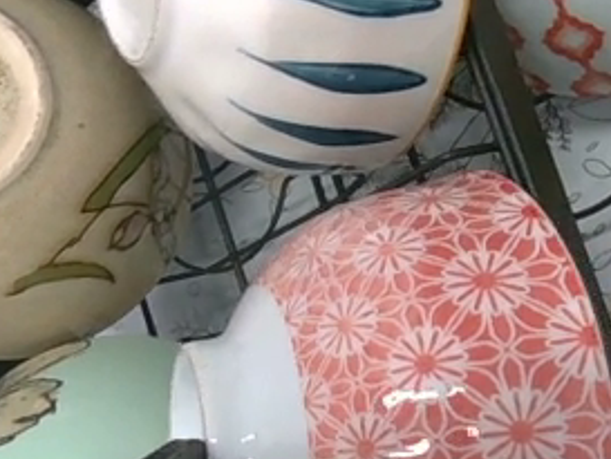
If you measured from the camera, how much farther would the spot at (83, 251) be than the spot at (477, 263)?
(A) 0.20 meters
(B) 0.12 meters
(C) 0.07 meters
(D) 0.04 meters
(B) 0.12 meters
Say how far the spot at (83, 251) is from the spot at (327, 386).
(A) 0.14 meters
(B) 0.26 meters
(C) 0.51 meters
(A) 0.14 meters
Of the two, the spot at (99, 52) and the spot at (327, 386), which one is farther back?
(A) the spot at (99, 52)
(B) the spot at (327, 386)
(A) the spot at (99, 52)
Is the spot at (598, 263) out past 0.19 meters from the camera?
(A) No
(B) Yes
(B) Yes
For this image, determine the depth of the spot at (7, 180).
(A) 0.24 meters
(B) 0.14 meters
(A) 0.24 meters
